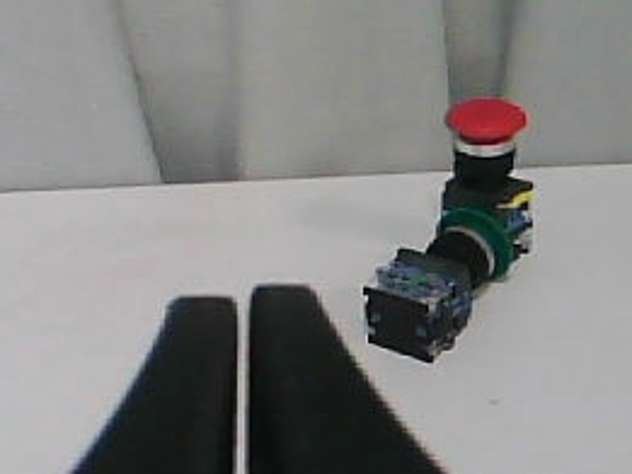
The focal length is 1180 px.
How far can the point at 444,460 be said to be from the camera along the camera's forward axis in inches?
18.66

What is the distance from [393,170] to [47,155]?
0.202m

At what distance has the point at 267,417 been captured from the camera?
0.100 meters

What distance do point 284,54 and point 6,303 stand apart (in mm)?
200

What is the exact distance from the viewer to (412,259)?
0.540 m

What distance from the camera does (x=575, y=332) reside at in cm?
54.1

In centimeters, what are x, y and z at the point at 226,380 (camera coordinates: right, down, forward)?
(-0.8, 1.2, 10.2)

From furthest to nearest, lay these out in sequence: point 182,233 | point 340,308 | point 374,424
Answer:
point 182,233 → point 340,308 → point 374,424

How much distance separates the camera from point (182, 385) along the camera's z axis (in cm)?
9.9

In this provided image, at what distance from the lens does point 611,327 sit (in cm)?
54.3

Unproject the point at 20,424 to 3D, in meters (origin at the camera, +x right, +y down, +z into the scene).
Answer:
(-0.124, 0.078, 0.511)

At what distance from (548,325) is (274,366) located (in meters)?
0.460

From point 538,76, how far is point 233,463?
1.893 ft

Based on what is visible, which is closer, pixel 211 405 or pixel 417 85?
pixel 211 405

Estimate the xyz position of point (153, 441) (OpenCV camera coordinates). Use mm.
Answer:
(-12, 15, 89)

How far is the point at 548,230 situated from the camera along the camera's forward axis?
62.3 cm

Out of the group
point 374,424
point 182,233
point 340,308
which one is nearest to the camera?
point 374,424

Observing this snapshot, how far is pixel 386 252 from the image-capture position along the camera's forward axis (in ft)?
2.007

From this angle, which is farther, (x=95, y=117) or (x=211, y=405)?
(x=95, y=117)

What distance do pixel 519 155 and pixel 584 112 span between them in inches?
1.76

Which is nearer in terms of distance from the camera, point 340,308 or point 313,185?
point 340,308

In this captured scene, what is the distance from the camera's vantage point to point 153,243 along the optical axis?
0.634 meters

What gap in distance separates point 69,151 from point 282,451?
24.32 inches
